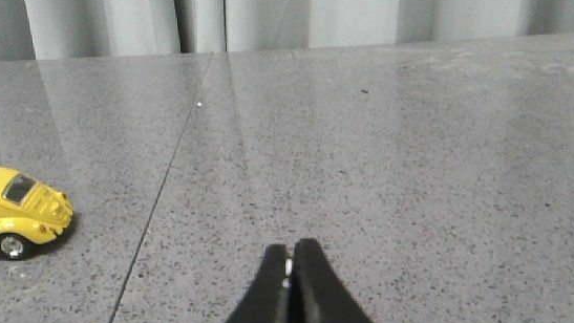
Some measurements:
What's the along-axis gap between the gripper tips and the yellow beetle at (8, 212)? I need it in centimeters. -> For the fingertips to be even with the yellow beetle at (8, 212), the arm must advance 14 cm.
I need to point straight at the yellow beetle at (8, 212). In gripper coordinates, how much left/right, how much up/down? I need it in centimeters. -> The sideways and vertical offset from the gripper's axis to the yellow beetle at (8, 212) is 15 cm to the left and 6 cm down.
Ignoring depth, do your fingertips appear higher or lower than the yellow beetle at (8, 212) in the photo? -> In the photo, the fingertips appear lower than the yellow beetle at (8, 212).
